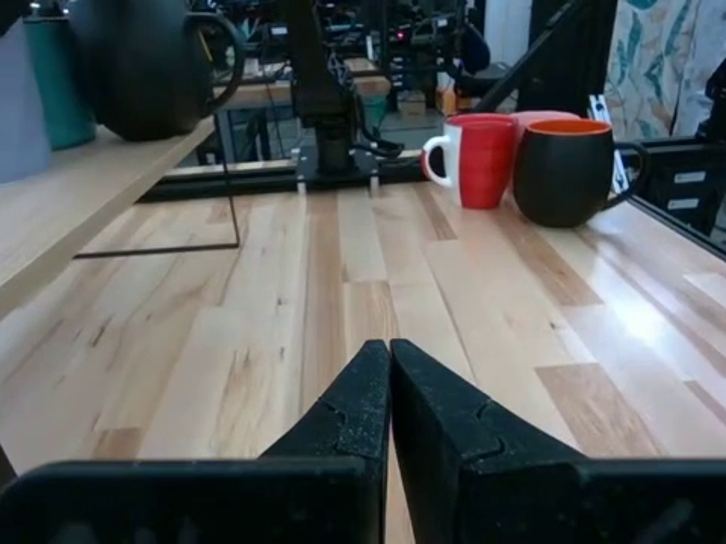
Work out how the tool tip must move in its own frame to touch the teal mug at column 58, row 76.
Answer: Shift 23.1 centimeters to the left, 7.2 centimeters up and 30.9 centimeters forward.
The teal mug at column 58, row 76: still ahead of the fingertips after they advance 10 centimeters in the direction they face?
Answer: yes
